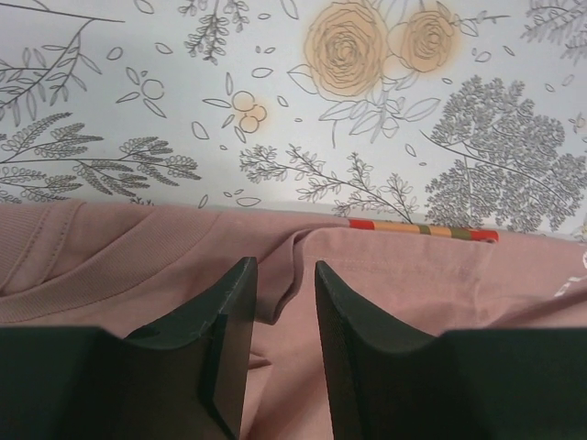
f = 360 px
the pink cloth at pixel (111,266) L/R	left
